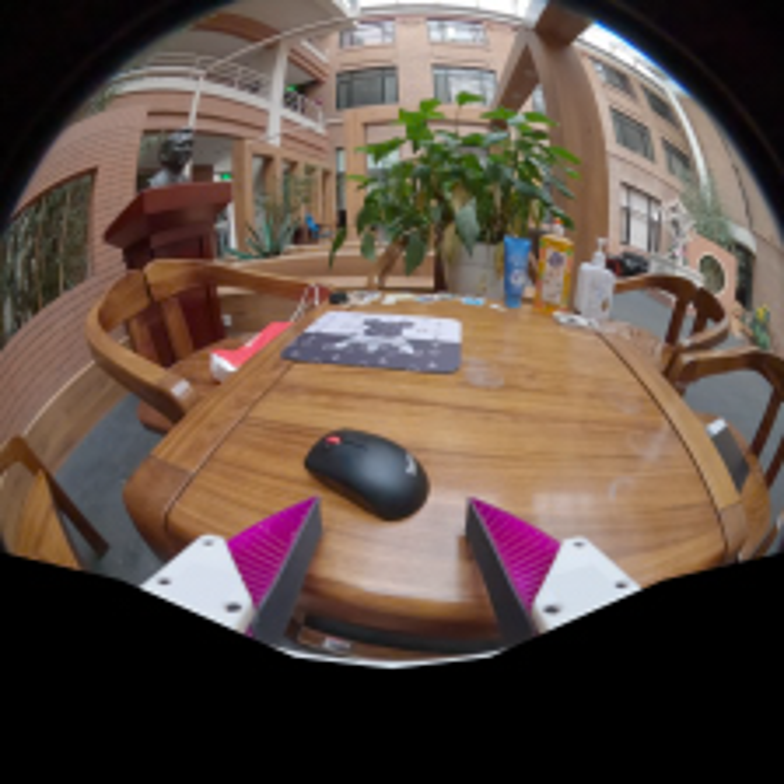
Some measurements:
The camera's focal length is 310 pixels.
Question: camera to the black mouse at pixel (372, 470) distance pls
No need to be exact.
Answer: 21 cm

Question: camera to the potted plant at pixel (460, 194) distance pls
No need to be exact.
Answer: 87 cm

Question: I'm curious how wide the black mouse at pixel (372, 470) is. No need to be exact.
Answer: 5 cm

